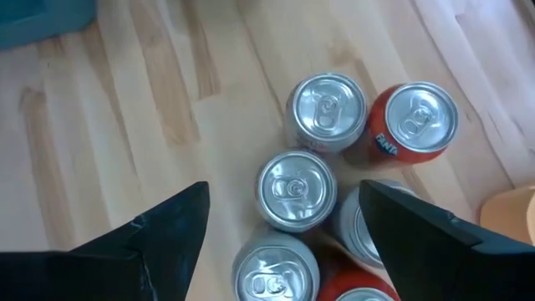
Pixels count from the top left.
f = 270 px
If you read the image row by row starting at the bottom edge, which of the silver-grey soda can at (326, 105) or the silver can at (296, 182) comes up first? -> The silver can
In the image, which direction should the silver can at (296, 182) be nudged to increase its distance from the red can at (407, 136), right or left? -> Left
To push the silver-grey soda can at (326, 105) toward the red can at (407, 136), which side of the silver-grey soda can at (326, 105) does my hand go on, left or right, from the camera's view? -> Left
